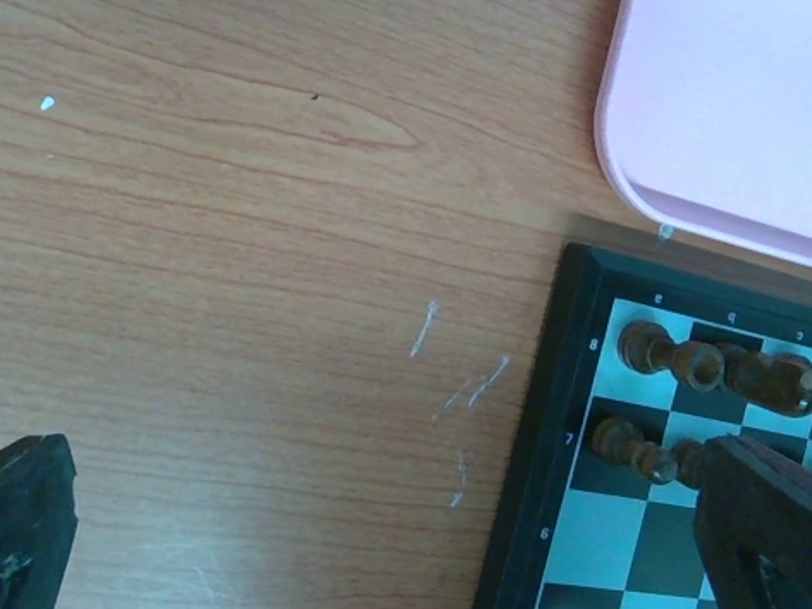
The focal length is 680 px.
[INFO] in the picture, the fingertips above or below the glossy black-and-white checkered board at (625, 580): Above
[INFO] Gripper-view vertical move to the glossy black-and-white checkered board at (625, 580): Down
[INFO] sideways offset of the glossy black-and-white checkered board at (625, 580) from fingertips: Right 0.08 m
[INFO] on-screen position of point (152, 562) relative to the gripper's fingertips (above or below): Below
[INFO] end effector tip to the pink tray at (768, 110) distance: 0.22 m
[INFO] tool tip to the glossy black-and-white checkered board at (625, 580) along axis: 0.08 m
